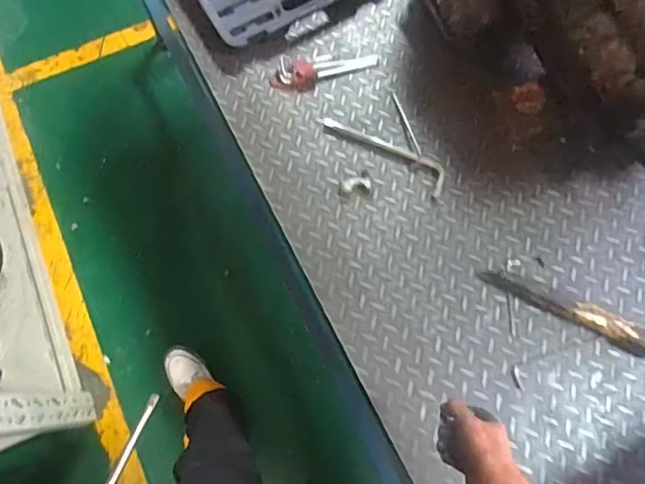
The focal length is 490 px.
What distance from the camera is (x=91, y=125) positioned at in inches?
64.82

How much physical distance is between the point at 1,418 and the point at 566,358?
1053 millimetres

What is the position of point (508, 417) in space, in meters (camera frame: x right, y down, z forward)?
(0.291, 0.276, 0.802)

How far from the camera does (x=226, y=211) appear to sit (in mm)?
1534

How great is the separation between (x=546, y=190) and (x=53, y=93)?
161.7 cm

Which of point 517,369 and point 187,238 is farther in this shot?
point 187,238

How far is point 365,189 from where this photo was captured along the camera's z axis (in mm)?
891

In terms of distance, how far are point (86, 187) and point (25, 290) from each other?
0.404 m

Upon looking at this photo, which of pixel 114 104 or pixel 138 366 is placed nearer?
pixel 138 366

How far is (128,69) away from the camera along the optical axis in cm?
168.6

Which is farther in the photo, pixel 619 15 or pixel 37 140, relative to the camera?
pixel 37 140

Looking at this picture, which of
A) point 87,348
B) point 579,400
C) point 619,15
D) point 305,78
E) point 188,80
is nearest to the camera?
point 619,15

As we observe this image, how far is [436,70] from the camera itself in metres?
0.986

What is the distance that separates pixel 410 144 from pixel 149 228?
980mm

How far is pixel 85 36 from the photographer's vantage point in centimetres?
189.8

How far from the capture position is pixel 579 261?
87.9 cm

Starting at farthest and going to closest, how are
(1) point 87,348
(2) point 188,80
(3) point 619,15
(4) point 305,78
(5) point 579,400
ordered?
(2) point 188,80
(1) point 87,348
(4) point 305,78
(5) point 579,400
(3) point 619,15

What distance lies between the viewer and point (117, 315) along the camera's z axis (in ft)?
4.805

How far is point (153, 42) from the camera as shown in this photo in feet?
5.714

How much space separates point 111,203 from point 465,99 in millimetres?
1161

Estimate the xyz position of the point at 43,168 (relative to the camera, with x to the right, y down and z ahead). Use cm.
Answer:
(-94.8, -25.1, 160.9)

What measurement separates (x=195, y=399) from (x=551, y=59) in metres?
1.087

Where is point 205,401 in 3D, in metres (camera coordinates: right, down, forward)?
(-0.300, 0.409, 1.243)
